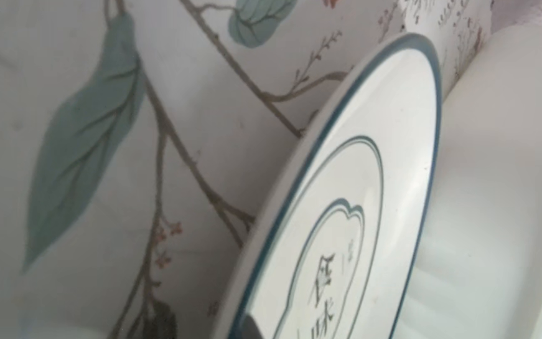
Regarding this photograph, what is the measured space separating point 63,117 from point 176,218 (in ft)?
0.11

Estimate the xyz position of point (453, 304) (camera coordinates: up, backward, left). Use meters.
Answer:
(-0.062, -0.244, -0.091)

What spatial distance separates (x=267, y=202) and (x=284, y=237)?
20mm

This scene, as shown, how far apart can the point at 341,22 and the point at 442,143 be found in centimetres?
12.2

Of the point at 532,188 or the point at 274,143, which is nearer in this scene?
the point at 274,143

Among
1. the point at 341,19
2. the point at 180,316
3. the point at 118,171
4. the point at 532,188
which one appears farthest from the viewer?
the point at 532,188

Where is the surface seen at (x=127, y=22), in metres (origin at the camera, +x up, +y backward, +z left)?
(0.022, -0.063, 0.023)

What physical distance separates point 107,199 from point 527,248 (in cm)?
18.9

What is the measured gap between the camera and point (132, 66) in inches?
2.60

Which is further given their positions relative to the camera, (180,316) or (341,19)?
(341,19)

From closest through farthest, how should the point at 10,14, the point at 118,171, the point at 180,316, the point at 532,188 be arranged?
the point at 10,14 < the point at 118,171 < the point at 180,316 < the point at 532,188

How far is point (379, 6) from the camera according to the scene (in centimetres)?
14.7

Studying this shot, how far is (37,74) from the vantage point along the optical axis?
53 millimetres

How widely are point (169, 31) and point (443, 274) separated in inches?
8.30

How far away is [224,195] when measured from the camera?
9.7 cm

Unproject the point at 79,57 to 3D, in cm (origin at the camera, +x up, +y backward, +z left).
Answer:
(1.6, -5.8, 2.9)

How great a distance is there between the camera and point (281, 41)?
101 mm

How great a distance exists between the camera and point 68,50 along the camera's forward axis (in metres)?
0.06

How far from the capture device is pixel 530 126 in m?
0.21

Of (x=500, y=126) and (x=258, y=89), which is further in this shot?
(x=500, y=126)

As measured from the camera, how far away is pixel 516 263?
0.21 metres

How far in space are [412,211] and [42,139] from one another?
7.61 inches

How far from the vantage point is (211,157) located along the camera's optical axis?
0.09m
